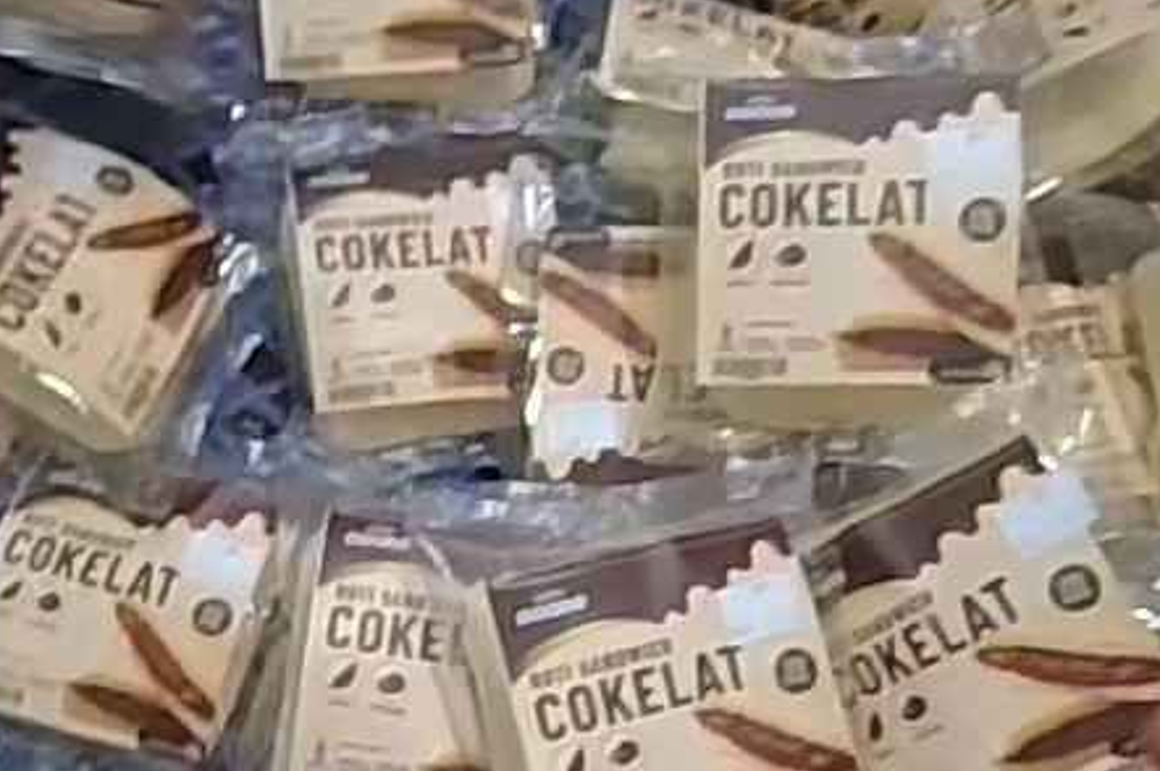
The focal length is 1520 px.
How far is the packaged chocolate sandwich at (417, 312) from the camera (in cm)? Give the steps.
Opposite edges: (422, 134), (422, 444)
Actual size ≈ 10.7 cm
Size in the image = 444 - 134 = 310 px
Distance = focal length × actual size / size in the image = 1520 × 10.7 / 310 = 52.5 cm
